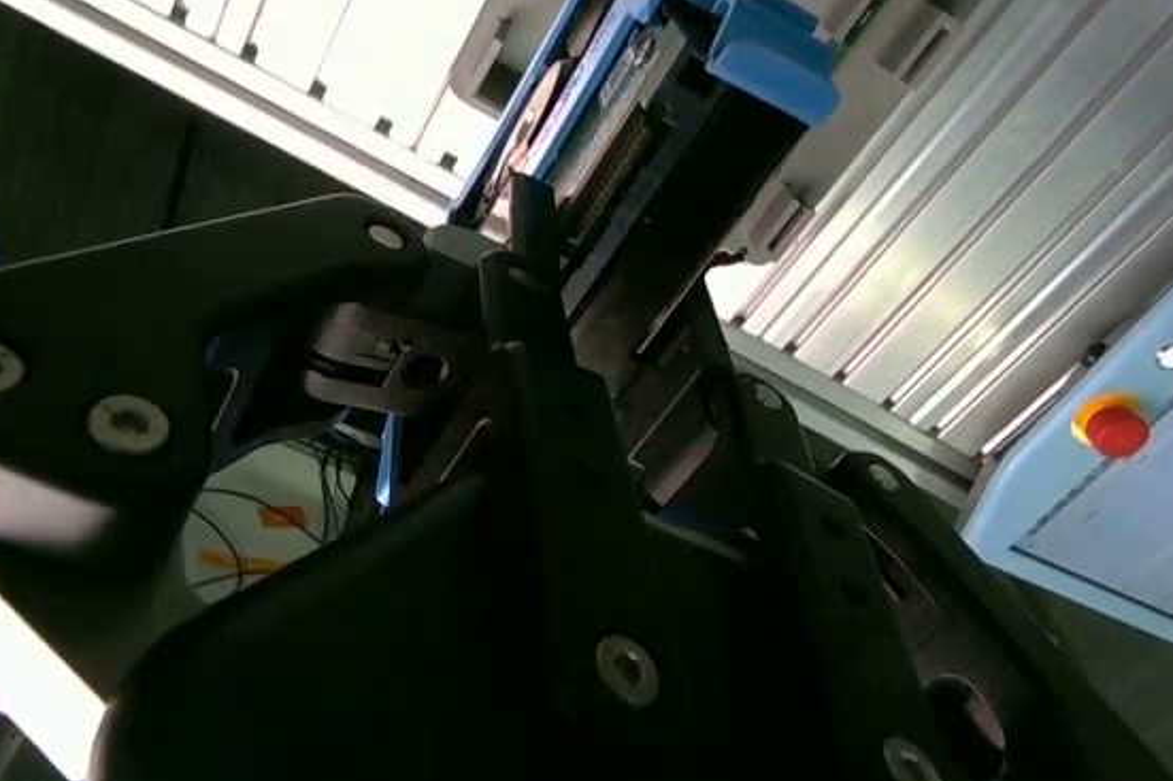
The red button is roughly 29 mm across.
